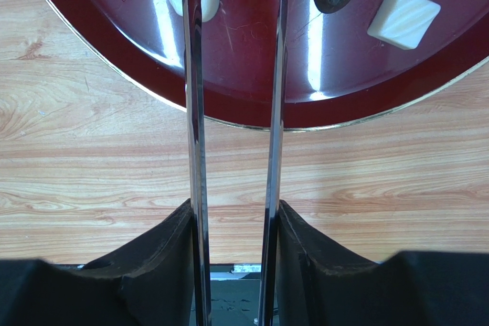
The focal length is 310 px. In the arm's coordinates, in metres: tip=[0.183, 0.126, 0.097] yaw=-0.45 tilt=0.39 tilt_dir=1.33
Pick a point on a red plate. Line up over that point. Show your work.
Red plate: pixel (364, 72)
Going straight down, the gripper lands at: (245, 137)
Gap right in the picture ≈ 0.075 m
Gap up in the picture ≈ 0.047 m
Picture right, in the arm's axes = (cos(yaw), sin(yaw)) = (cos(-0.45), sin(-0.45)) = (0.900, -0.435)
Picture up, in the arm's axes = (-sin(yaw), cos(yaw)) = (0.435, 0.900)
Move = gap right × picture right + gap up × picture up = 0.075 × (0.900, -0.435) + 0.047 × (0.435, 0.900) = (0.088, 0.010) m
New position = tip + move = (0.183, 0.126) + (0.088, 0.010) = (0.271, 0.136) m
Distance to move = √(0.088² + 0.010²) = 0.089 m
Already lined up (within 0.02 m)? 0.089 ≥ 0.02, so no
